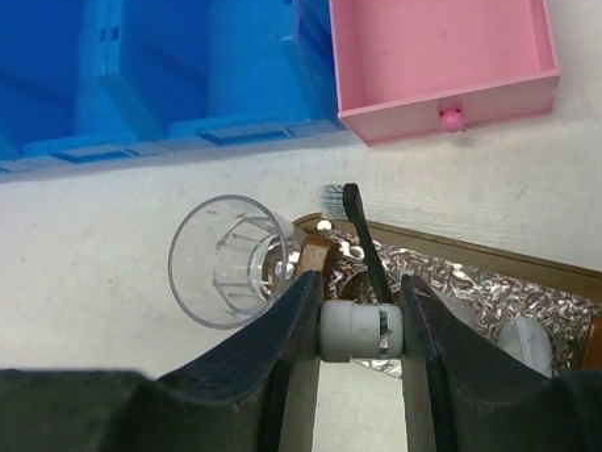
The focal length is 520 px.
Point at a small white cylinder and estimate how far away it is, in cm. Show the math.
Pixel: (356, 331)
Edges: (361, 305), (361, 358)
Size in the image = 358 − 305 = 53 px
Real size ≈ 1.3 cm
Distance = focal length × real size ÷ size in the image = 520 × 1.3 ÷ 53 = 12.8 cm
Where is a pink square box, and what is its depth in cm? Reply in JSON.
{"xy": [444, 45], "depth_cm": 42.2}
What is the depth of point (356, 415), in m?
0.399
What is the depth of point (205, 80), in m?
0.479
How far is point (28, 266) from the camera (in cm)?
51.1
